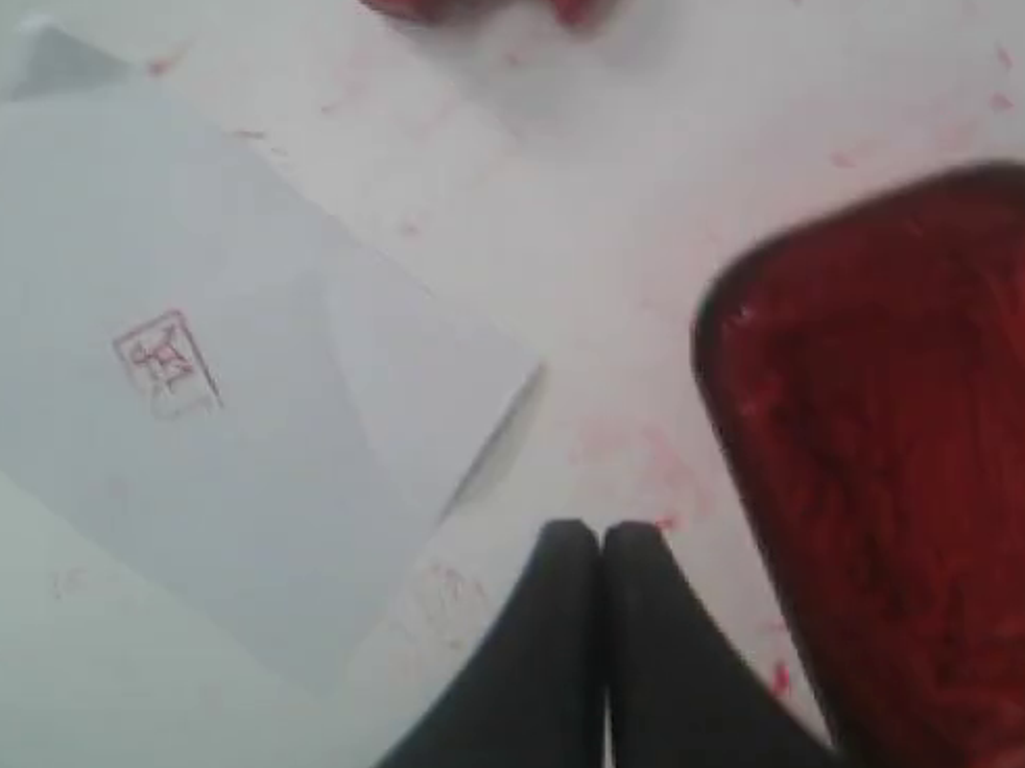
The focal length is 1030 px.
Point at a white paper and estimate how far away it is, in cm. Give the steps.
Location: (159, 341)
Edges: (67, 519), (295, 192)
Span in pixels = sqrt((295 - 67)**2 + (519 - 192)**2) = 399 px
Actual span ~ 10.2 cm
Depth = focal length * actual span / span in pixels = 1030 * 10.2 / 399 = 26.3 cm
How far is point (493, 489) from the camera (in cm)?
23.8
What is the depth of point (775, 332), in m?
0.206
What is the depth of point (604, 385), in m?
0.232
